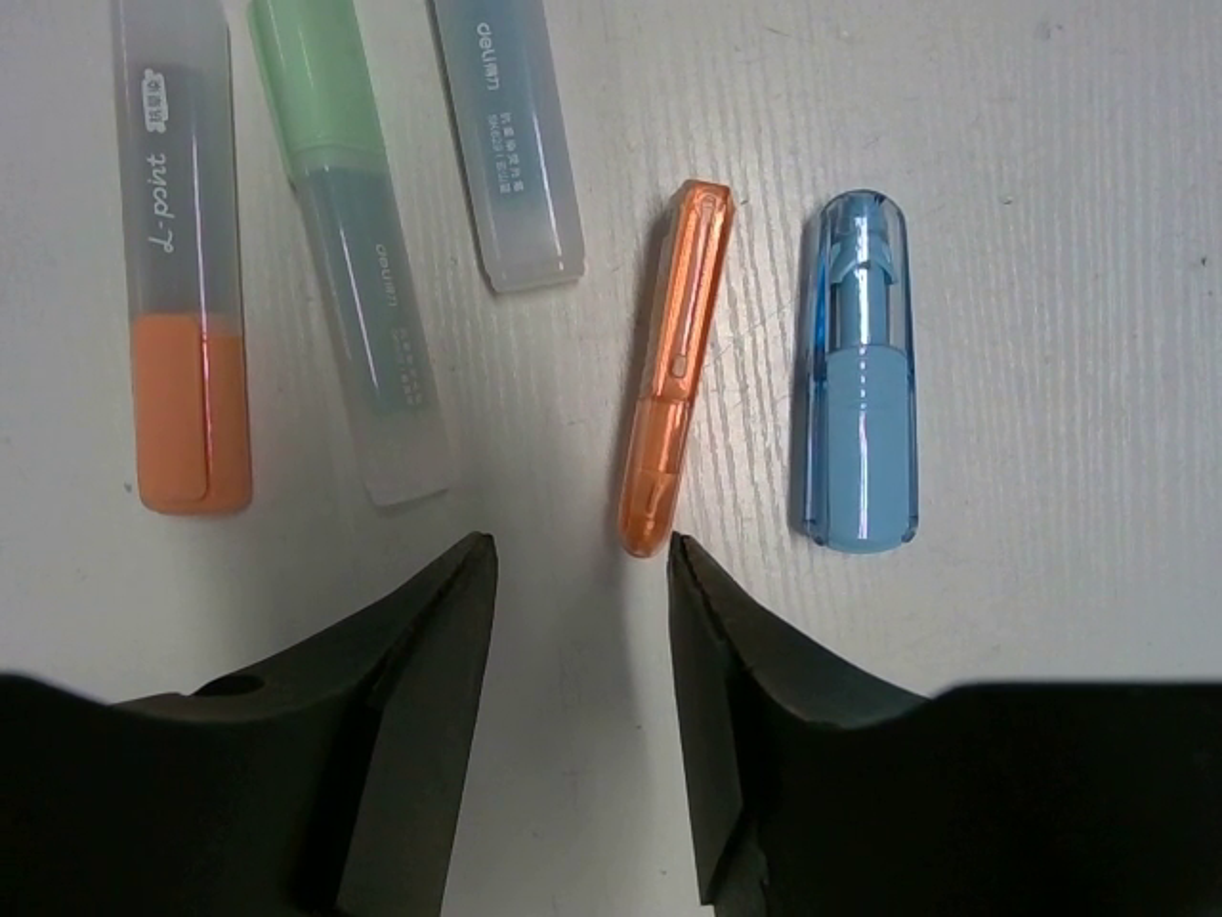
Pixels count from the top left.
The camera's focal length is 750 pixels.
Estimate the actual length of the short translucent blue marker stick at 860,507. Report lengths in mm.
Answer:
85 millimeters
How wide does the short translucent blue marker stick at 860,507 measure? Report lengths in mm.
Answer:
24 millimeters
